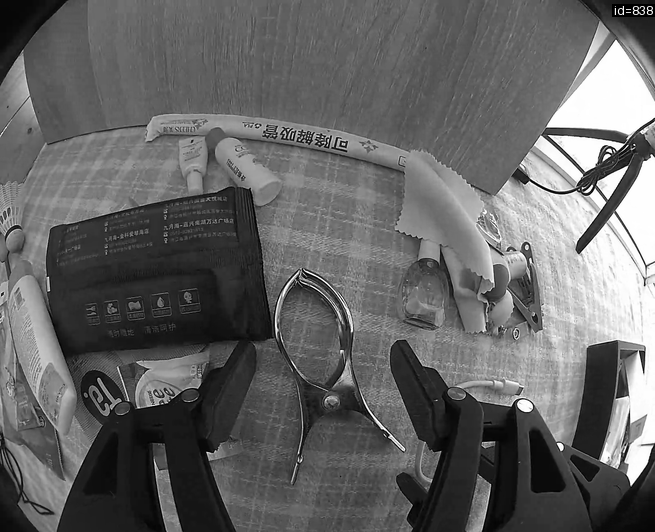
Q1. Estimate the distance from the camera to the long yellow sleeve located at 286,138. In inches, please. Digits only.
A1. 5.9

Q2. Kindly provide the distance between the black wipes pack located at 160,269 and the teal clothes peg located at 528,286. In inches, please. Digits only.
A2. 8.9

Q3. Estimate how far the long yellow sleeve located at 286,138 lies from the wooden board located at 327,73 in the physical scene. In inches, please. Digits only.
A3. 2.1

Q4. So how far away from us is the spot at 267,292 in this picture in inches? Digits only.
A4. 5.1

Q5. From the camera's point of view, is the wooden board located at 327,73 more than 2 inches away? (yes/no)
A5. Yes.

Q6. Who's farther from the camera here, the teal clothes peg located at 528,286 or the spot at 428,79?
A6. teal clothes peg located at 528,286

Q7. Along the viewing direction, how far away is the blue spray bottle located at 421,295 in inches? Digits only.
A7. 5.0

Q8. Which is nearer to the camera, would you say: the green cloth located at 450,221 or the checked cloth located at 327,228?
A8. green cloth

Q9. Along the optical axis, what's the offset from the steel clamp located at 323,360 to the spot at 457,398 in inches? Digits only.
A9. -2.1

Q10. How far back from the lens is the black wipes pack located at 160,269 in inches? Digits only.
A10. 3.9

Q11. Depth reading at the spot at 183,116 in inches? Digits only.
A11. 5.7

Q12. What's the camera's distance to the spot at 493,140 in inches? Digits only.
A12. 5.2

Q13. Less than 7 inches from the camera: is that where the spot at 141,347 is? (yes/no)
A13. Yes.

